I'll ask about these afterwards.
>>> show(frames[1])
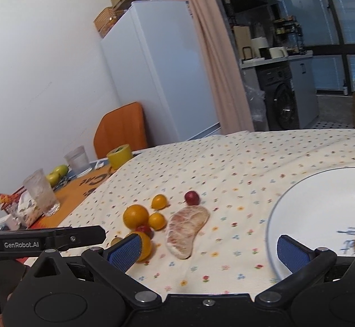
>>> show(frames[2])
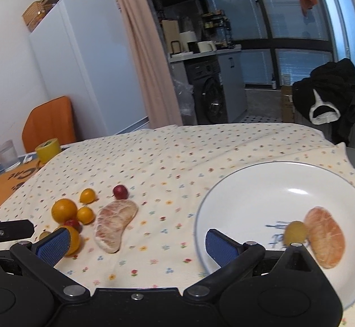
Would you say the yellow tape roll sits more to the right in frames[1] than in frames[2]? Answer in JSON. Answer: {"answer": "yes"}
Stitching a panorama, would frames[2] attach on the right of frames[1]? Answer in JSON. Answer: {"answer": "yes"}
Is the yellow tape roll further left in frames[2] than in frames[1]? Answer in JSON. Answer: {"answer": "yes"}
